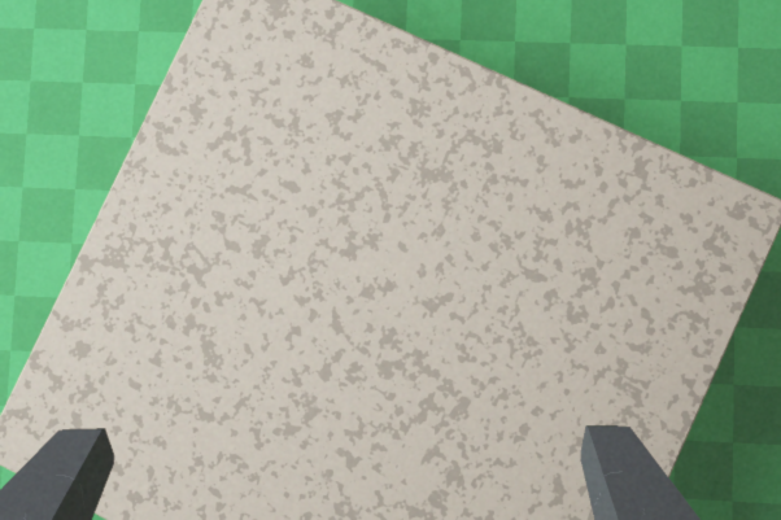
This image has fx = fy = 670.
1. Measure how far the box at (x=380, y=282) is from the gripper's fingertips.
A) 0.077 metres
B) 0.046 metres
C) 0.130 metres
C)
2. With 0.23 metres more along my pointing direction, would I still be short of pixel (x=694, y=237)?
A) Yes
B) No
B)
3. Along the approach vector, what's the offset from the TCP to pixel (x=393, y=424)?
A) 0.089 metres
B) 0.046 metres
A)
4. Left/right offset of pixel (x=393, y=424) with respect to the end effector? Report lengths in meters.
0.004 metres right
